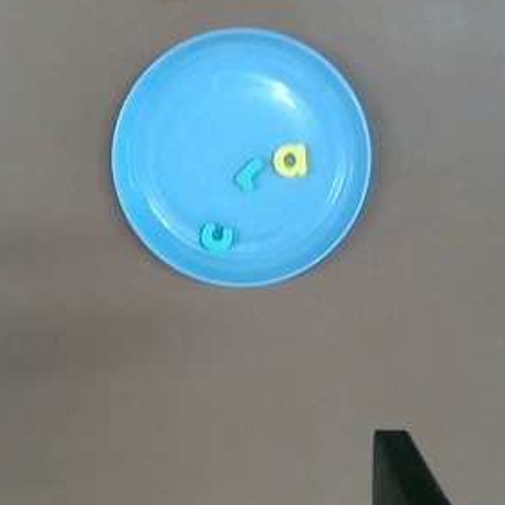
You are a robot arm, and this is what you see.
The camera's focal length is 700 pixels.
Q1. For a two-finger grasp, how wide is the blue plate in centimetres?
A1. ~20 centimetres

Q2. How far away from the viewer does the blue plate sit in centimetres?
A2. ~56 centimetres

